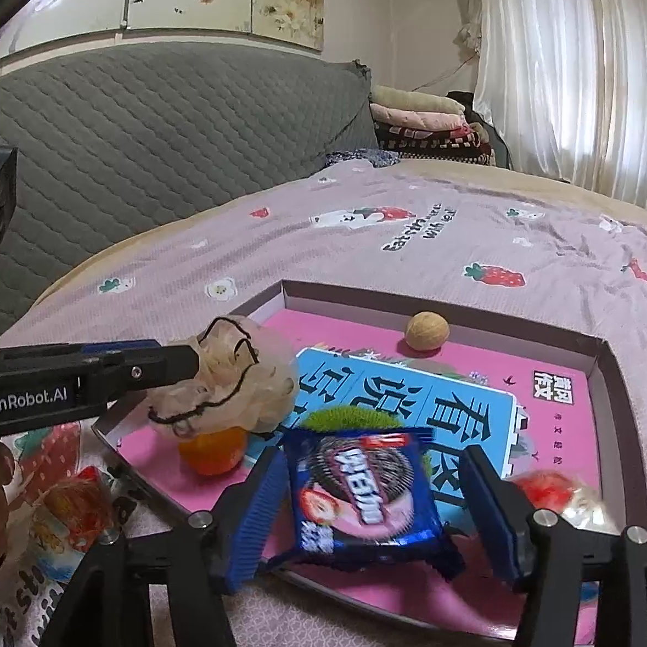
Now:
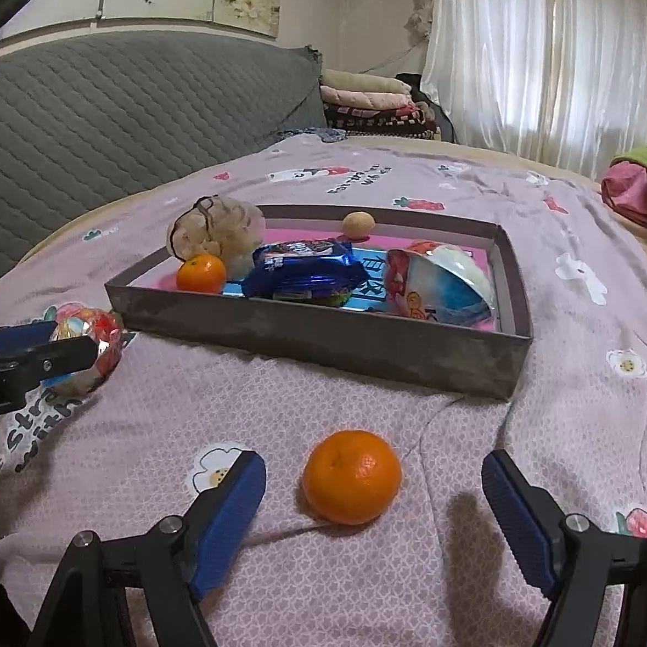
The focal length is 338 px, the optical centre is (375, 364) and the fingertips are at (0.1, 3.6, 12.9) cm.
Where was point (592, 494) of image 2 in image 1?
out of view
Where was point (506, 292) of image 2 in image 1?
[616, 463]
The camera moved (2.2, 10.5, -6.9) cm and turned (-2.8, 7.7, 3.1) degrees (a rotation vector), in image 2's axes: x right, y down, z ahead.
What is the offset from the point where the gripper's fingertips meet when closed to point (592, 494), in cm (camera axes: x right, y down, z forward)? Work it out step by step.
Same point in image 1: out of view, so can't triangulate
Estimated depth ≈ 11.4 cm
Right of the camera ≈ 9.2 cm
Down from the camera ≈ 5.5 cm
From the fingertips = (right, down, depth) − fingertips = (9.2, 5.5, 11.4) − (0.1, 3.6, 12.9) = (9.1, 1.9, -1.5) cm
If I closed now, would that point be between the fingertips? no
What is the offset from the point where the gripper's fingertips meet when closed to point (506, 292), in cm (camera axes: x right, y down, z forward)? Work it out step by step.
Same point in image 1: (616, 463)
Lens distortion: too large to triangulate
Estimated depth ≈ 23.0 cm
Right of the camera ≈ 9.5 cm
Down from the camera ≈ -5.3 cm
From the fingertips = (right, down, depth) − fingertips = (9.5, -5.3, 23.0) − (0.1, 3.6, 12.9) = (9.4, -8.9, 10.1) cm
If I closed now, would that point be between the fingertips? no
